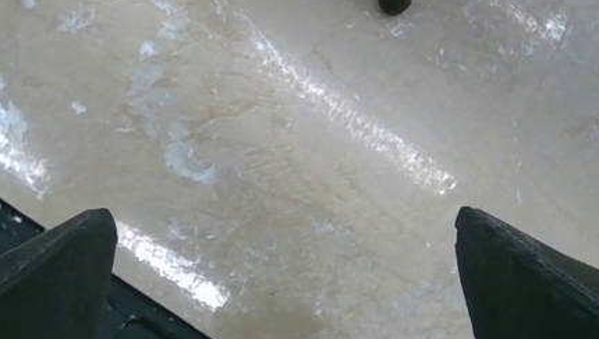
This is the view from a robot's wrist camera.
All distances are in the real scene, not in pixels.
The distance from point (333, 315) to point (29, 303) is 28 centimeters.
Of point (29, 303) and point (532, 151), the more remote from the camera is point (532, 151).
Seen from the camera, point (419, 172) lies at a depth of 37 centimeters.
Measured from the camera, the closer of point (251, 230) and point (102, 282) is point (102, 282).
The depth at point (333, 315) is 37 centimeters.
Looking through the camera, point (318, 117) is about 36 centimeters away.
